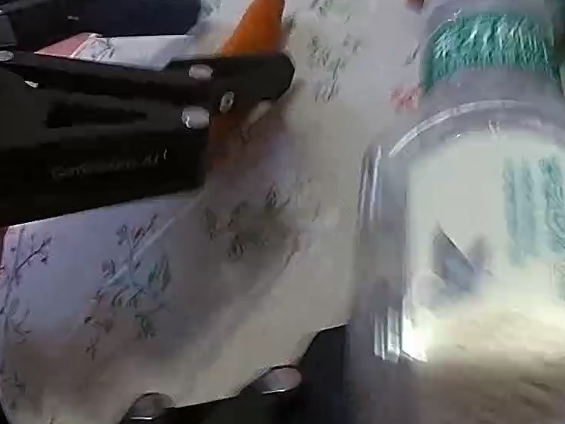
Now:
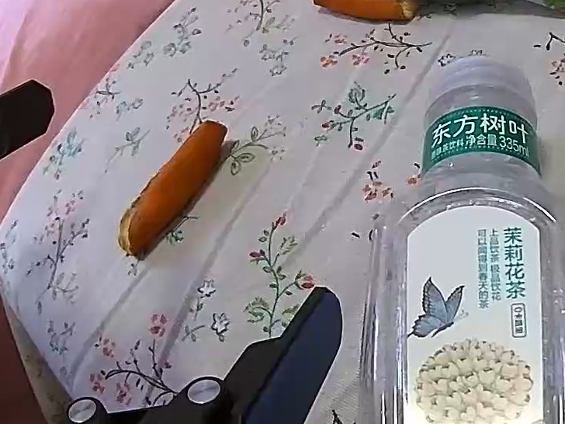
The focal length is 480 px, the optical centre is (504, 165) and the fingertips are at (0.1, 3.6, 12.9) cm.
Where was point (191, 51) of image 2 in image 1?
[218, 13]
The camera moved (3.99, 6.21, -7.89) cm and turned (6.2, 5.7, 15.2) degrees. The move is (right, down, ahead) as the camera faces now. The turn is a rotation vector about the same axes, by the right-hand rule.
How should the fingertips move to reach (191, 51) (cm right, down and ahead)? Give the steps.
Match in image 1: (218, 13)
Lens distortion: too large to triangulate
Depth ≈ 25.1 cm
Right of the camera ≈ -19.9 cm
Down from the camera ≈ -7.2 cm
Offset = (right, down, depth) − fingertips = (-19.9, -7.2, 25.1) − (0.1, 3.6, 12.9) = (-20.0, -10.8, 12.2) cm
Between the fingers? no
